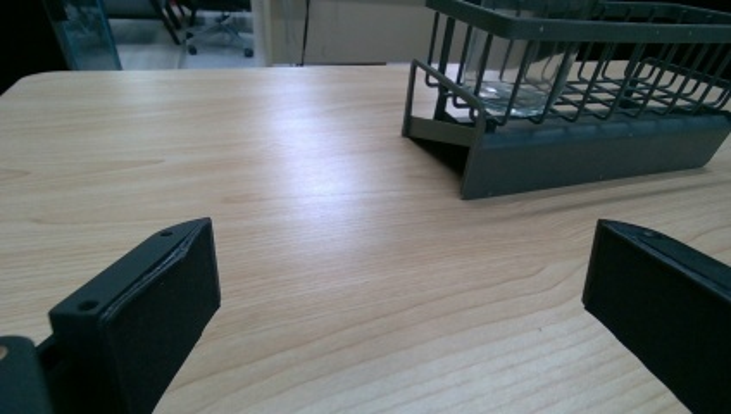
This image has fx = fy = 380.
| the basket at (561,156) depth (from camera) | 237 mm |
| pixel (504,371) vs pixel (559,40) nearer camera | Pixel (504,371) |
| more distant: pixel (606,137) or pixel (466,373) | Pixel (606,137) |
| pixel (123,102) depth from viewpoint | 313 mm |
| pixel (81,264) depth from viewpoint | 168 mm |
